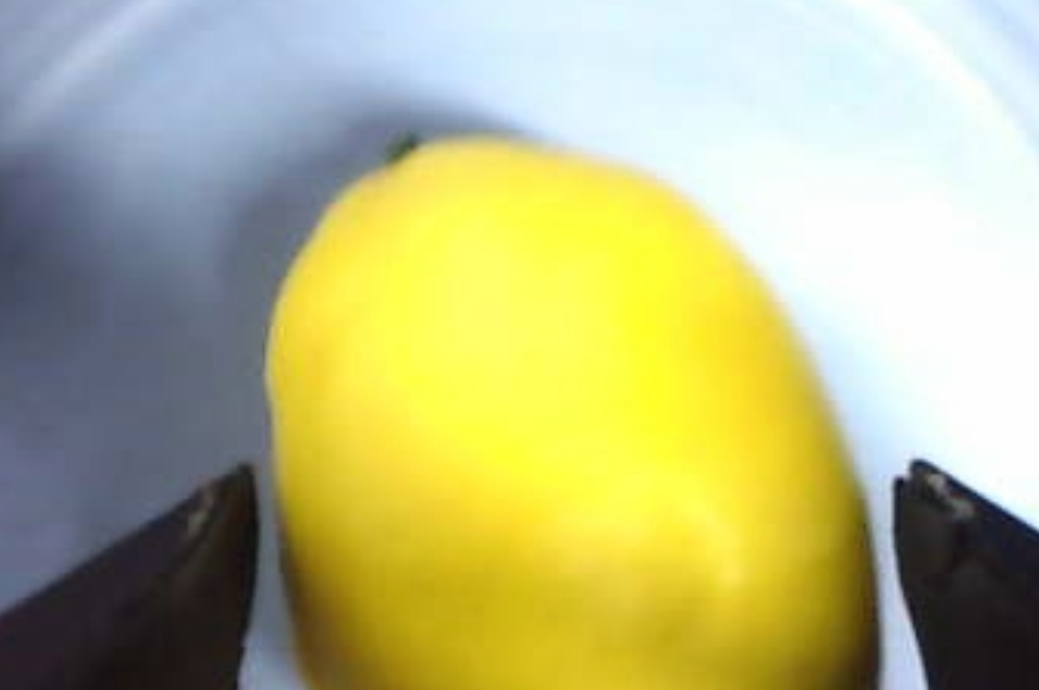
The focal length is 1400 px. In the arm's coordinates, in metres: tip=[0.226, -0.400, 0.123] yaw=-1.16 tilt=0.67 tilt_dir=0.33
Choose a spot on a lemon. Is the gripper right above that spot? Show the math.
Lemon: pixel (562, 540)
Going straight down, the gripper lands at: (592, 565)
Gap right in the image ≈ -0.003 m
Gap up in the image ≈ 0.000 m
Image right, in the arm's axes = (cos(yaw), sin(yaw)) = (cos(-1.16), sin(-1.16)) = (0.399, -0.917)
Image up, in the arm's axes = (-sin(yaw), cos(yaw)) = (0.917, 0.399)
Move = gap right · image right + gap up · image up = -0.003 · (0.399, -0.917) + 0.000 · (0.917, 0.399) = (-0.001, 0.003) m
Goal = tip + move = (0.226, -0.400) + (-0.001, 0.003) = (0.225, -0.397) m
Distance to move = √((-0.001)² + 0.003²) = 0.003 m
Lined up (within 0.02 m)? 0.003 < 0.02, so yes
